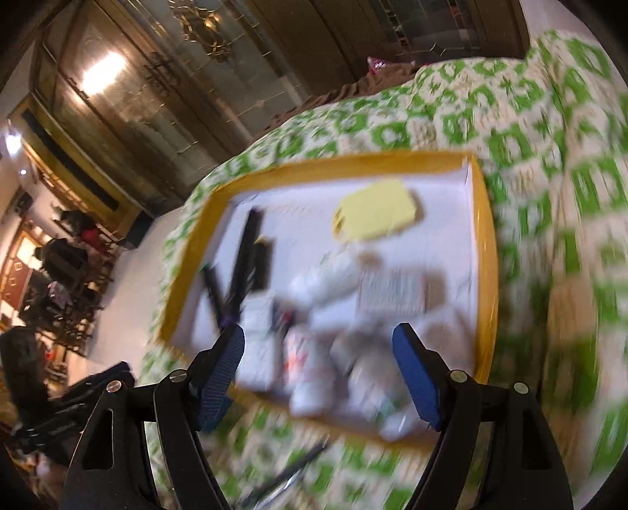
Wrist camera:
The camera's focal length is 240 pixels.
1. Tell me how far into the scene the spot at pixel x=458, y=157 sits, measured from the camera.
166 mm
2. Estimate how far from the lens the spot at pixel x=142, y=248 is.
2009 mm
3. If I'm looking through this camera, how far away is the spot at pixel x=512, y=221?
151 mm
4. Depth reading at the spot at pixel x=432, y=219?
185 mm
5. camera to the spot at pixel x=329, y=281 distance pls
171 mm
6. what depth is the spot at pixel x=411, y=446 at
104 mm
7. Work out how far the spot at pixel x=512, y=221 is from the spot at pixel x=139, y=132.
1960 mm
